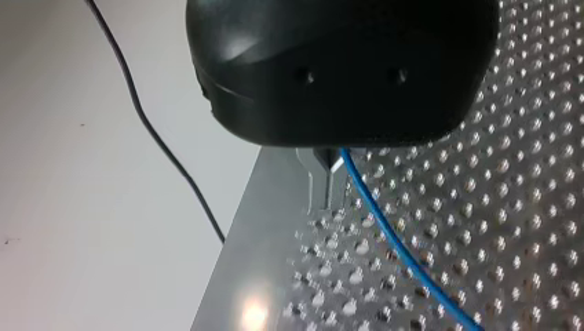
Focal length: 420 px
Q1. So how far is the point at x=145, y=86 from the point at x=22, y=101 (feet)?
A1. 1.4

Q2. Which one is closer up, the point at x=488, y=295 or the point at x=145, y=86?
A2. point at x=488, y=295

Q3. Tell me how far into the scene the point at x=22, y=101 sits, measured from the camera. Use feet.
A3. 4.7

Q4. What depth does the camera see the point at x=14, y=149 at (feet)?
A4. 4.3

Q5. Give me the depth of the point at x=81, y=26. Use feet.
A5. 5.2

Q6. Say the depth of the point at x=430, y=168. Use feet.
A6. 1.0

